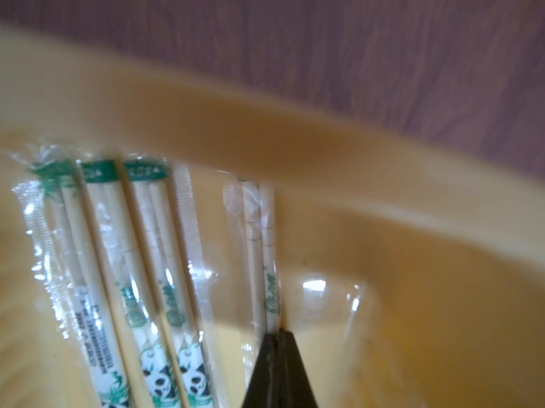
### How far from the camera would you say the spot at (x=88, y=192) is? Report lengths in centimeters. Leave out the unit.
8.6

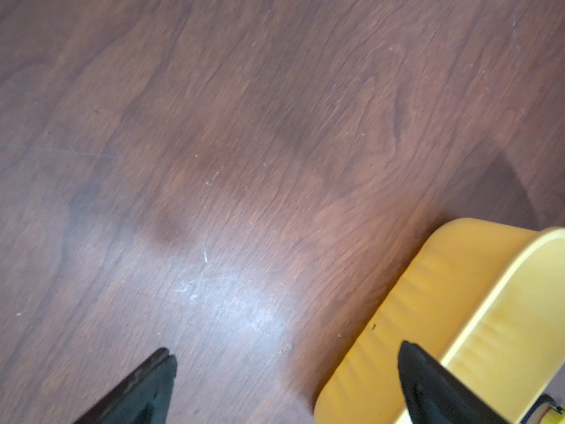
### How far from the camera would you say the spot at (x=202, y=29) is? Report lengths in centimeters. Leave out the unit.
11.1

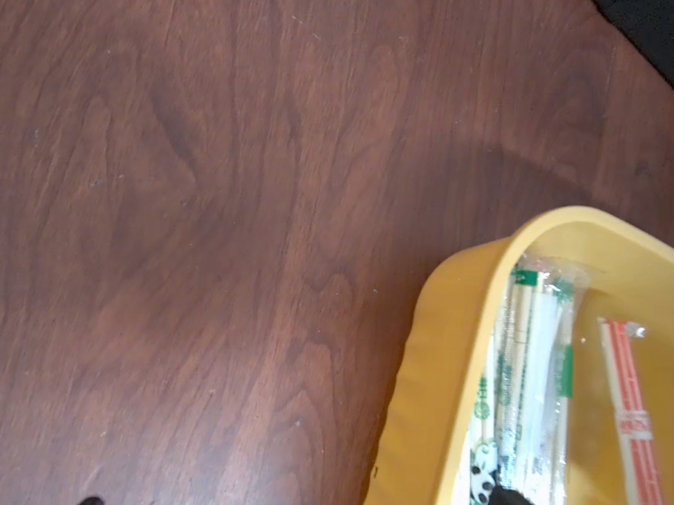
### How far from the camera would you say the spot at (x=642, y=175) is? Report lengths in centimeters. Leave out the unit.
27.8

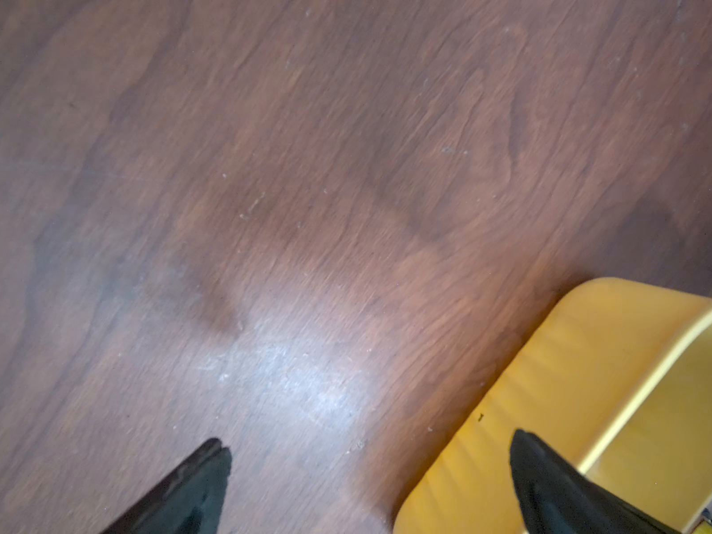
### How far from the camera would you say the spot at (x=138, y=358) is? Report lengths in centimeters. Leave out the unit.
11.9

